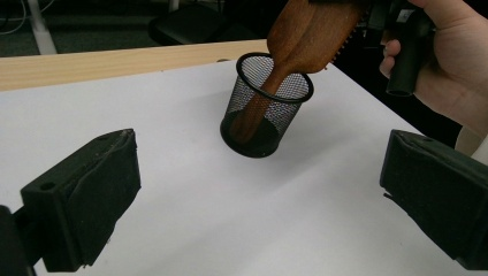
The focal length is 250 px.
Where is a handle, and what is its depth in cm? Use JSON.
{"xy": [401, 87], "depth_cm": 24.3}
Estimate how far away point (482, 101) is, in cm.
21.4
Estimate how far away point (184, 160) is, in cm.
28.5
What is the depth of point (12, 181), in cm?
21.7
